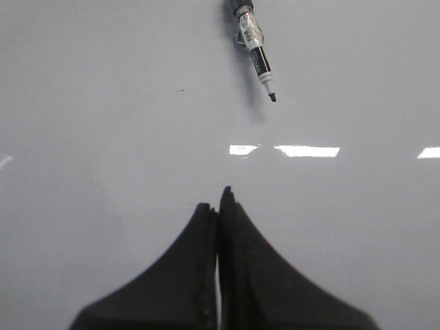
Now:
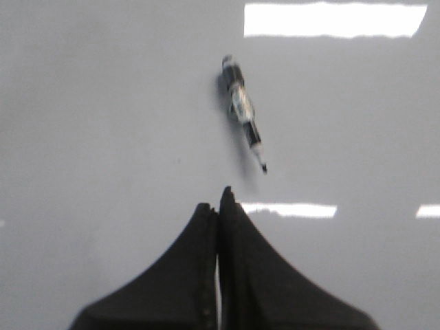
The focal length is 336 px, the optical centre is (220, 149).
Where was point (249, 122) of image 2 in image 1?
[257, 49]
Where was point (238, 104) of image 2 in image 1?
[246, 29]
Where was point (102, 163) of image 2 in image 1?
[104, 93]
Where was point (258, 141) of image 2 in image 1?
[268, 70]
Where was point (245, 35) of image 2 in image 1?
out of view
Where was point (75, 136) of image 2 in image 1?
[74, 65]
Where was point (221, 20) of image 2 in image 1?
out of view
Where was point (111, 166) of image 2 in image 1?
[113, 97]
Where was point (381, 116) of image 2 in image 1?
[398, 43]
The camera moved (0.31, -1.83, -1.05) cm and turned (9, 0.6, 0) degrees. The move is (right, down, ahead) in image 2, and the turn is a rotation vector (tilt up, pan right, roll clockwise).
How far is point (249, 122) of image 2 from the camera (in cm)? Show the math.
Match in image 1: (257, 49)
Lens distortion: small
Without the rotation = (257, 49) rotated by (-9, -0.6, 0) degrees = (252, 104)
Disparity in y = 104 - 122 = -18 px
Pixels from centre = 104 - 149 = -45 px
Depth = (focal length * move down - pixels from centre * move ahead) / disparity = (336 * (-1.83) - (-45) * (-1.05)) / (-18) = (-614.88 - 47.25) / (-18) = -662.13 / (-18) = 36.8 cm
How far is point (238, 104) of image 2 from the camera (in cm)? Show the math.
Match in image 1: (246, 29)
Lens distortion: small
Without the rotation = (246, 29) rotated by (-9, -0.6, 0) degrees = (241, 86)
Disparity in y = 86 - 104 = -18 px
Pixels from centre = 86 - 149 = -63 px
Depth = (focal length * move down - pixels from centre * move ahead) / disparity = (336 * (-1.83) - (-63) * (-1.05)) / (-18) = (-614.88 - 66.15) / (-18) = -681.03 / (-18) = 37.8 cm
